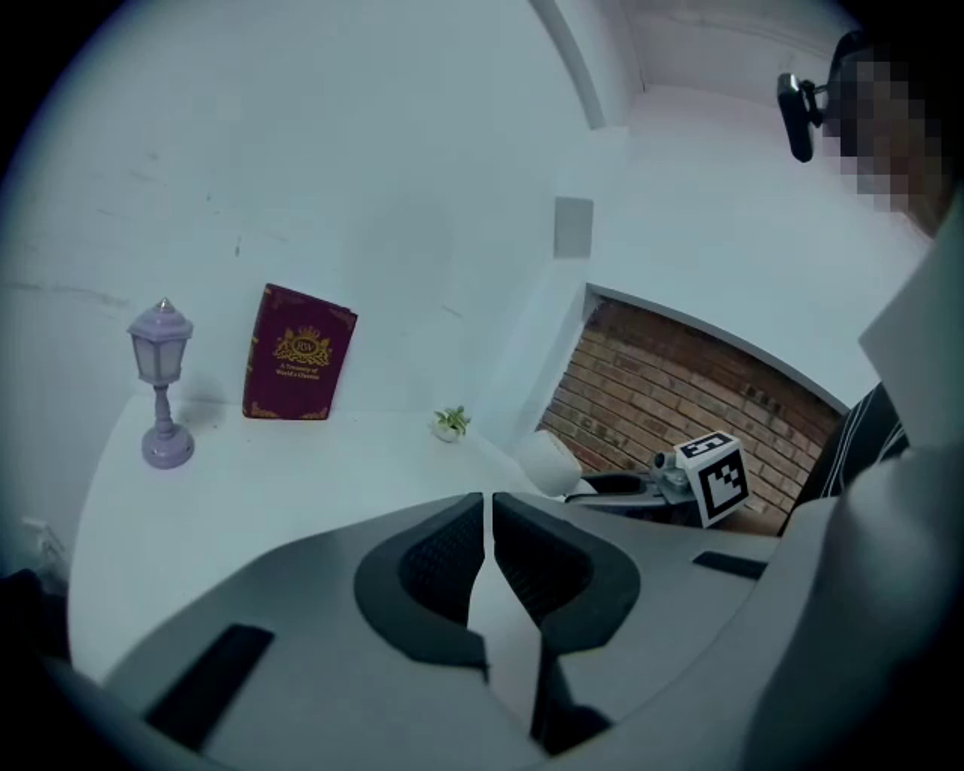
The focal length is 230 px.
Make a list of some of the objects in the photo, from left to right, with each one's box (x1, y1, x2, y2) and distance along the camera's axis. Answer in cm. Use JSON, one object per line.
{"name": "dark red book", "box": [243, 285, 357, 420], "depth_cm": 31.1}
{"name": "small potted plant", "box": [432, 405, 470, 443], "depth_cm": 53.8}

